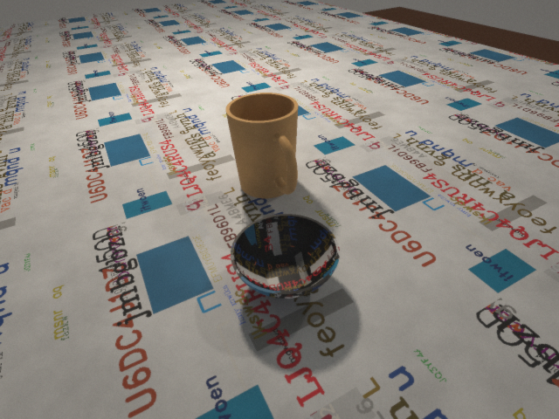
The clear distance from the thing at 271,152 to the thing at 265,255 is 0.04 m.
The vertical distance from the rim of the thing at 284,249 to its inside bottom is 0.03 m.
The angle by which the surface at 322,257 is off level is 52°.
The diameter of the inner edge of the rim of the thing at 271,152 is 0.07 m.
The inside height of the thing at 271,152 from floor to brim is 0.09 m.
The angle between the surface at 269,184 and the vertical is 4°.
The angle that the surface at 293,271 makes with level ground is 0°.
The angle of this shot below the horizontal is 40°.
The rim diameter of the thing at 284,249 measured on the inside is 0.08 m.
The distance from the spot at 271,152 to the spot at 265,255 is 0.11 m.
